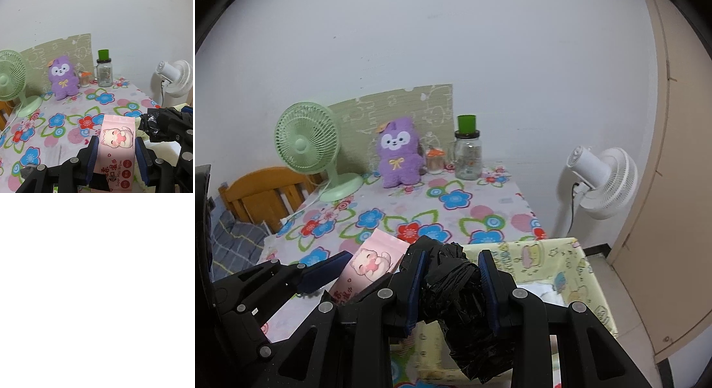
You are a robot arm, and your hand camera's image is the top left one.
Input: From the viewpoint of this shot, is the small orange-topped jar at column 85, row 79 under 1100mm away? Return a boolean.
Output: true
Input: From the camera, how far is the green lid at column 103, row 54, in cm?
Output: 50.9cm
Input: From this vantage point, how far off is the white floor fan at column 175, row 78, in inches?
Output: 24.2in
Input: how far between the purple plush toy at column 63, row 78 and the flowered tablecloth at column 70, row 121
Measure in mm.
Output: 222mm
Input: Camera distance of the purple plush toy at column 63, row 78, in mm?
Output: 520mm
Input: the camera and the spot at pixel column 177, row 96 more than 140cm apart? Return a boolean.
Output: false
